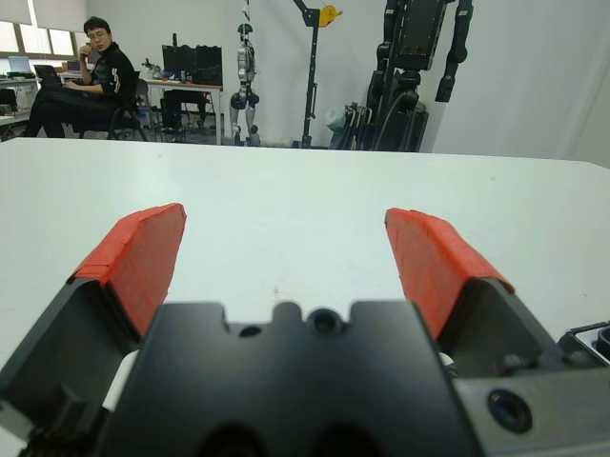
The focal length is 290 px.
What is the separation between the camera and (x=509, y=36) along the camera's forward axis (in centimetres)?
193.8

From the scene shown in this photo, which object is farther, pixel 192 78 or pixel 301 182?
pixel 192 78

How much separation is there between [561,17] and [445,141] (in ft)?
3.440

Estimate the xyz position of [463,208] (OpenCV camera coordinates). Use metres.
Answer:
(0.265, -0.047, 0.430)

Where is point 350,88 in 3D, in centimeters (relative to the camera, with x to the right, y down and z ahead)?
(60.6, -144.8, 273.7)

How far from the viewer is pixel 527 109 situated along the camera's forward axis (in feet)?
6.925

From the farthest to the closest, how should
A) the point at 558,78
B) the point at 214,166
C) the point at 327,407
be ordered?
the point at 558,78, the point at 214,166, the point at 327,407

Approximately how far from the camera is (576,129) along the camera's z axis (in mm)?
2091

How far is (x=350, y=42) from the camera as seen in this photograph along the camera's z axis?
8.423ft

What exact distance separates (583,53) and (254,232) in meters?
2.935

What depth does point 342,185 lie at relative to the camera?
488 mm

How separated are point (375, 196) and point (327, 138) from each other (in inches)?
106.30

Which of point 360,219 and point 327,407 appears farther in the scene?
point 360,219

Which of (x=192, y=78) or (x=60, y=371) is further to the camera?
(x=192, y=78)

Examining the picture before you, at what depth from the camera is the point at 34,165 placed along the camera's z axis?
0.428 meters

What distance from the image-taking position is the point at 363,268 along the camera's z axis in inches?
10.90

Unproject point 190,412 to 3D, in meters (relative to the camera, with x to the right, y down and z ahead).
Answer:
(-0.014, 0.025, 0.042)

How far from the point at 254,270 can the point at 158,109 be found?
376.3 cm

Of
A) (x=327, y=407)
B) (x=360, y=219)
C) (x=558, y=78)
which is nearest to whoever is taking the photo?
(x=327, y=407)

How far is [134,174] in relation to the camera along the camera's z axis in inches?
17.24

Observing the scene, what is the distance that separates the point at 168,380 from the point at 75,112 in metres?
2.846

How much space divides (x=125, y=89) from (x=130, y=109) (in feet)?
0.506

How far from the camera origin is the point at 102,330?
0.076 m
